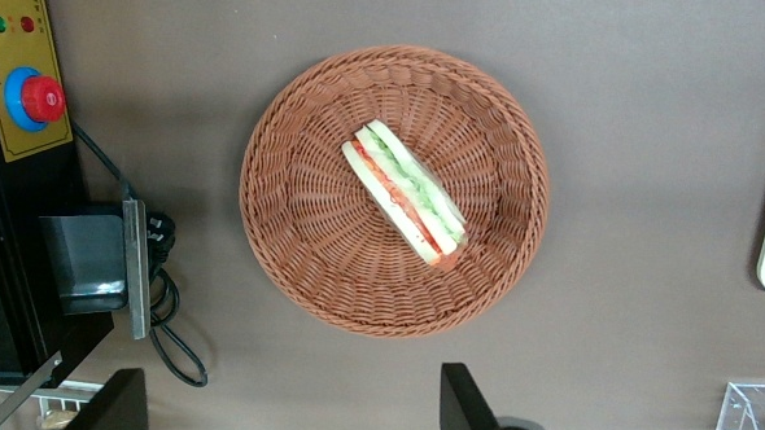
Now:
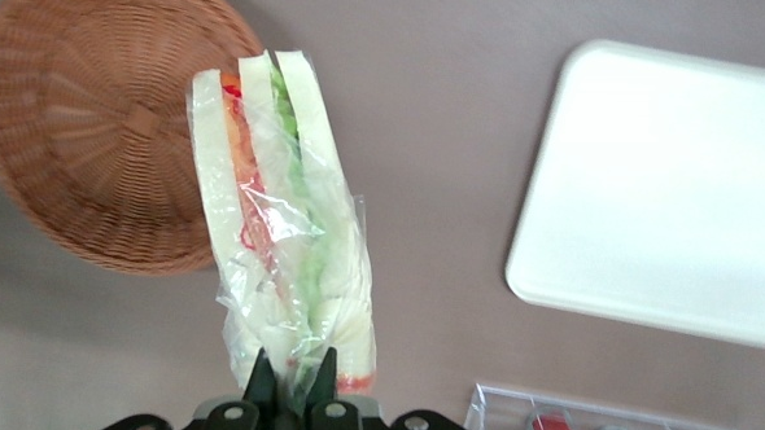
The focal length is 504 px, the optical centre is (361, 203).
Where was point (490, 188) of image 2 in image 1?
[733, 194]
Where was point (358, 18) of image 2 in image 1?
[589, 57]
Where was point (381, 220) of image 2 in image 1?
[623, 243]
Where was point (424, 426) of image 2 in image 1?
on the gripper
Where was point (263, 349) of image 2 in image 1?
moved
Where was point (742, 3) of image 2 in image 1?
out of view
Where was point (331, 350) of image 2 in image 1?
moved
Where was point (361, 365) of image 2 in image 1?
moved
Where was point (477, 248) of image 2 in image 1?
[723, 253]
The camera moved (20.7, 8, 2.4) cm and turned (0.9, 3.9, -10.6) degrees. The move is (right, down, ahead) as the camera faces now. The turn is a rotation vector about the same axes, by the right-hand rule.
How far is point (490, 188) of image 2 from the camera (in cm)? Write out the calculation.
In image 1: (733, 194)
Lens distortion: small
With the camera's turn undone = (733, 194) rotated by (-0.9, -3.9, 10.6) degrees = (678, 265)
Parallax in x = 678 − 490 = 188 px
Pixels from centre = 678 − 361 = 317 px
Depth = (focal length × move right − pixels from centre × move ahead) / parallax = (504 × 20.7 − 317 × 2.4) / 188 = (10432.8 − 760.8) / 188 = 9672 / 188 = 51.4 cm
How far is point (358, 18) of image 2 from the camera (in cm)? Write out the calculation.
In image 1: (589, 57)
Lens distortion: small
With the camera's turn undone = (589, 57) rotated by (-0.9, -3.9, 10.6) degrees = (569, 109)
Parallax in x = 569 − 358 = 211 px
Pixels from centre = 569 − 361 = 208 px
Depth = (focal length × move right − pixels from centre × move ahead) / parallax = (504 × 20.7 − 208 × 2.4) / 211 = (10432.8 − 499.2) / 211 = 9933.6 / 211 = 47.1 cm
